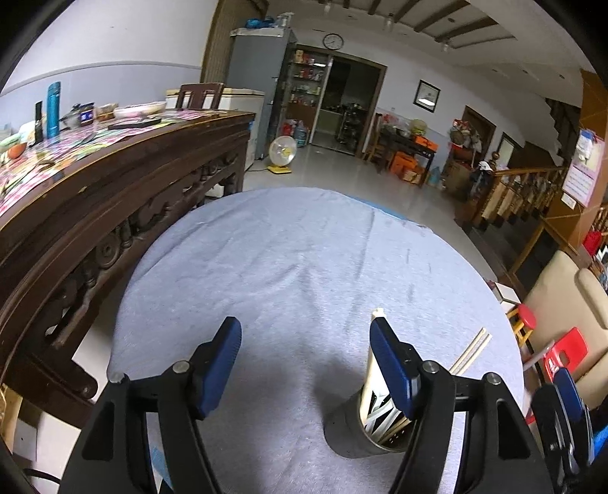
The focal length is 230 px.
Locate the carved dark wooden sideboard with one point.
x=114, y=198
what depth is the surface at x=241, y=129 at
66.0 centimetres
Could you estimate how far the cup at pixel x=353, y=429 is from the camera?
15.0 centimetres
